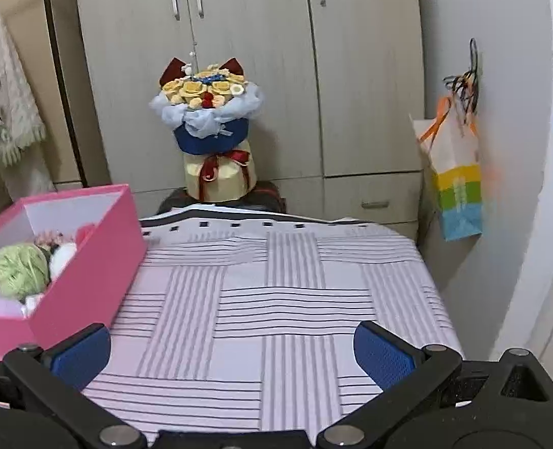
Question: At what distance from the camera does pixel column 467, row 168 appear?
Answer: I'd say 0.722 meters.

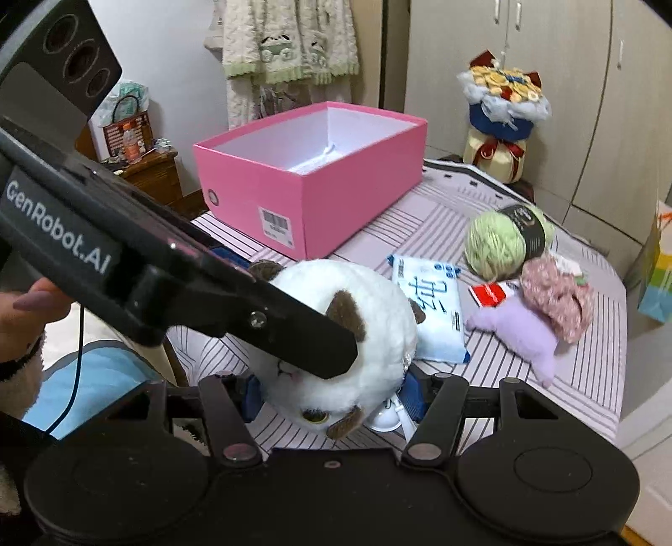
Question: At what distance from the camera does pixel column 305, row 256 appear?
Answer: I'd say 0.328 meters.

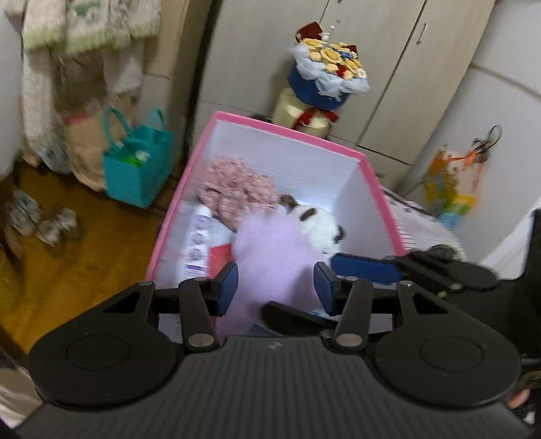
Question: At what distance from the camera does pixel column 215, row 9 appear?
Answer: I'd say 0.713 meters.

